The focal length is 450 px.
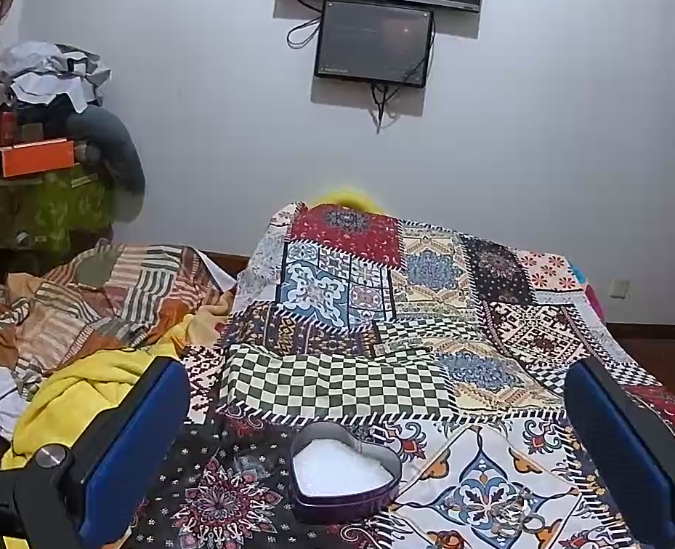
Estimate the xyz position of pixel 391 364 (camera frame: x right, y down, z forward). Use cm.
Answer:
(6.5, 11.0, 53.2)

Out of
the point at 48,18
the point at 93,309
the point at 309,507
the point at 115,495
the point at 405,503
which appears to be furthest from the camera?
the point at 48,18

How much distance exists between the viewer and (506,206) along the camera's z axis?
1.65 meters

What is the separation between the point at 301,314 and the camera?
733mm

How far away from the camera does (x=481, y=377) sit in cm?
53.9

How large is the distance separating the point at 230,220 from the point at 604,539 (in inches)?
66.23

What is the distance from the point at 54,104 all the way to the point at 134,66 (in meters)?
0.41

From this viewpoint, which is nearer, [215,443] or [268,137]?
[215,443]

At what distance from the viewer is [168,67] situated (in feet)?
5.05

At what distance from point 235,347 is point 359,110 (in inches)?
49.00

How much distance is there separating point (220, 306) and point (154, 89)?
119.6 cm

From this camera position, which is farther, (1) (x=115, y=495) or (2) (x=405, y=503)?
(2) (x=405, y=503)

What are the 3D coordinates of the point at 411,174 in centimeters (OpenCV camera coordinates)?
(27.7, -37.3, 163.6)

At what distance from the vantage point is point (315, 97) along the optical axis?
1.55m

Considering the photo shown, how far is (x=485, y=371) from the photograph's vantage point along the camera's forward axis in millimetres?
552

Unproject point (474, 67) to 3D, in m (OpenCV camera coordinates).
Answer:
(0.493, -0.755, 1.455)

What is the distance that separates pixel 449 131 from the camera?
5.110 ft

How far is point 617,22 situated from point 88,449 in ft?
6.48

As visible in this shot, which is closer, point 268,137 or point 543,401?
point 543,401

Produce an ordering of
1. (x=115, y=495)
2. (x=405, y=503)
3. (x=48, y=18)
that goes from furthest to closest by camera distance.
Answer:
(x=48, y=18) > (x=405, y=503) > (x=115, y=495)

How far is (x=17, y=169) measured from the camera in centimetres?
119.7

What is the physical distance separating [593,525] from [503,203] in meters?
1.49

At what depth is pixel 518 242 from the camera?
66.90 inches
